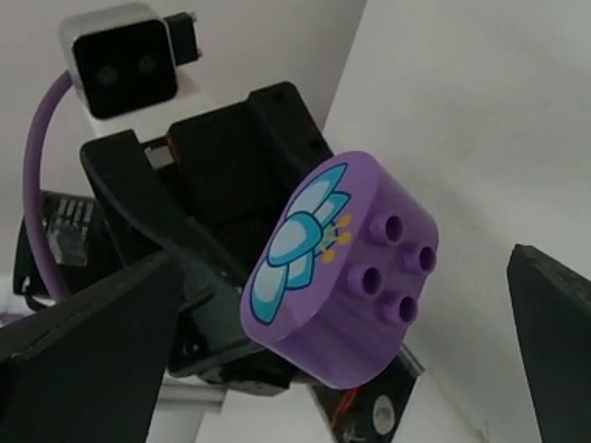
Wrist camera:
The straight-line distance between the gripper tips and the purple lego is 1 cm.
